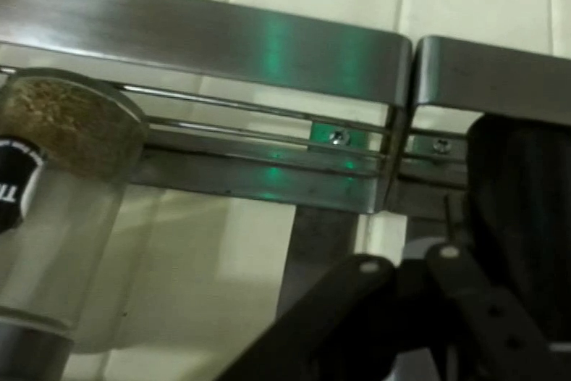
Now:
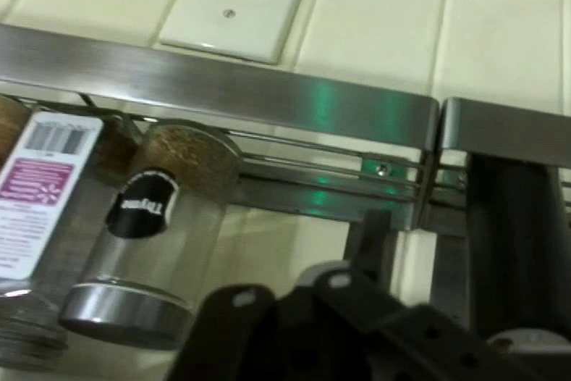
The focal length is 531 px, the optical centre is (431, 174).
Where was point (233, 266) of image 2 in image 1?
[142, 267]
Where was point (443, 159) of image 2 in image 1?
[415, 121]
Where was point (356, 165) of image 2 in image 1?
[304, 132]
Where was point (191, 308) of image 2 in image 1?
[74, 331]
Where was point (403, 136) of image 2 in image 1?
[367, 88]
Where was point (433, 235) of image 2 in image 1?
[402, 217]
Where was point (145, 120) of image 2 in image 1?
[2, 71]
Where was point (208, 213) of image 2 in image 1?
[98, 198]
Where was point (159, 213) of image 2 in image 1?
[12, 200]
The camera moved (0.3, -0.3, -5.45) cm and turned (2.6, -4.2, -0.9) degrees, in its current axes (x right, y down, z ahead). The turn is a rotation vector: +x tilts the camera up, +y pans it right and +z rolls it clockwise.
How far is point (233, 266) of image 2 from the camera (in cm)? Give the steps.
Match in image 1: (142, 267)
Lens distortion: small
Without the rotation = (142, 267) rotated by (-2.6, 4.2, 0.9) degrees = (187, 284)
Shift in x = 187 - 233 = -46 px
Pixels from centre = 187 - 431 = -244 px
Depth = (focal length * move right - pixels from centre * move ahead) / shift = (531 * 0.3 - (-244) * (-5.45)) / (-46) = (159.3 - 1329.8) / (-46) = -1170.5 / (-46) = 25.4 cm
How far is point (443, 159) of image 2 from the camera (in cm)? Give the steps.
Match in image 1: (415, 121)
Lens distortion: small
Without the rotation = (415, 121) rotated by (-2.6, 4.2, 0.9) degrees = (455, 145)
Shift in y = 145 - 159 = -14 px
Pixels from centre = 145 - 174 = -29 px
Depth = (focal length * move down - pixels from centre * move ahead) / shift = (531 * (-0.3) - (-29) * (-5.45)) / (-14) = (-159.3 - 158.05) / (-14) = -317.35 / (-14) = 22.7 cm
